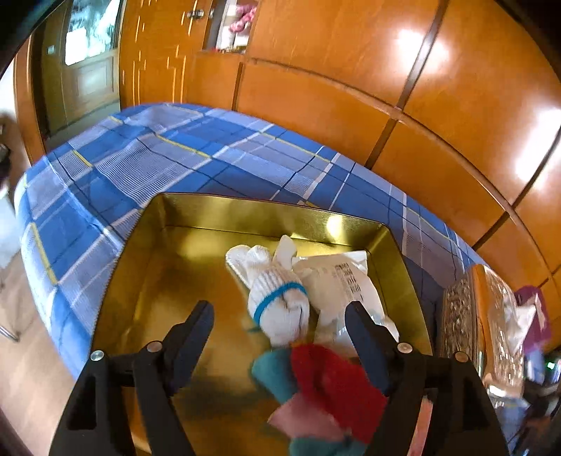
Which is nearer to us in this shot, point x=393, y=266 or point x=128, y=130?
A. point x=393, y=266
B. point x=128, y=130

A

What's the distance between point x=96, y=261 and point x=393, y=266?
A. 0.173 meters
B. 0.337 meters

B

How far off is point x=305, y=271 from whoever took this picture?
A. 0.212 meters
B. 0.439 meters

A

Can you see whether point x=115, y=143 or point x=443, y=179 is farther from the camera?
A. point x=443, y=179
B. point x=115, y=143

A

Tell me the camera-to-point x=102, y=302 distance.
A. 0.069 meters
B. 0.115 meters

B

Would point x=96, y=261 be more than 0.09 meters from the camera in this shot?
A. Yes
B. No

A

